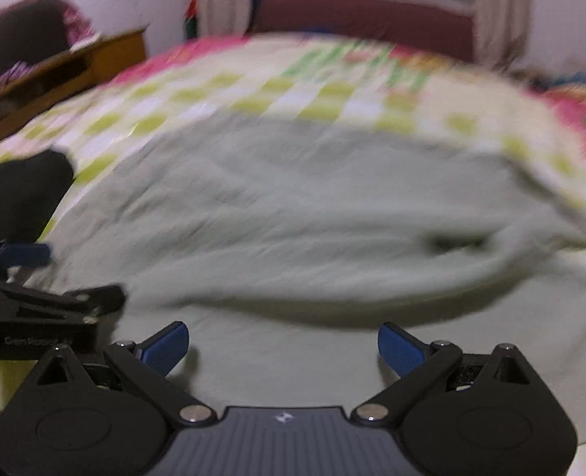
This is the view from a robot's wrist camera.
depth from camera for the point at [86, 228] about 21.9 centimeters
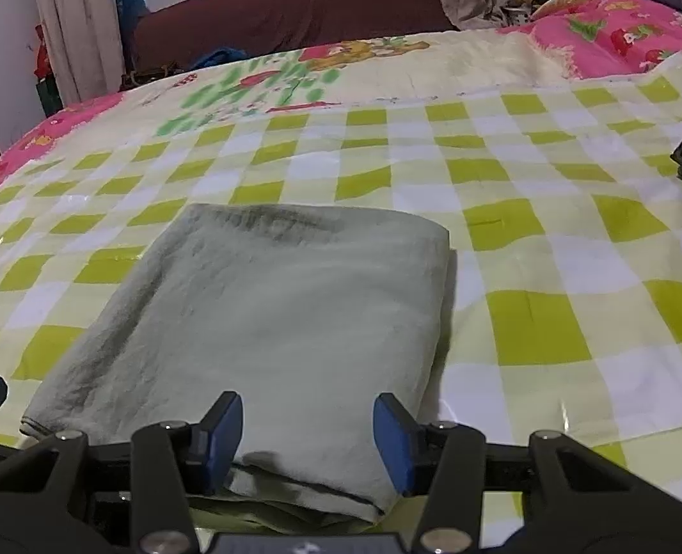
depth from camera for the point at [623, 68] about 61.2 centimeters
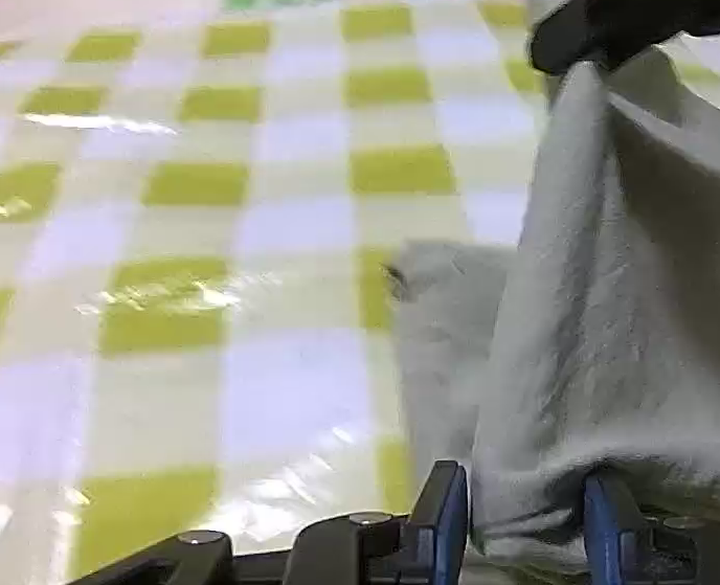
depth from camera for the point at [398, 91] about 48.8 centimeters
